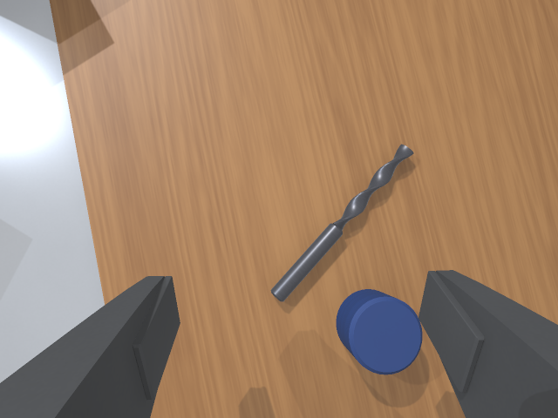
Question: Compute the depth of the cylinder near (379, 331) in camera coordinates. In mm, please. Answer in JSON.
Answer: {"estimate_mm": 120}

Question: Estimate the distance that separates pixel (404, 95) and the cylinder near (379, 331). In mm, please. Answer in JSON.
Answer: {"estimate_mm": 102}

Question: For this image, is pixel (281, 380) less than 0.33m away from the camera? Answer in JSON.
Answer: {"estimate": true}

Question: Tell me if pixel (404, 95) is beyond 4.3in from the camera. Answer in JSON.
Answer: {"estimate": true}

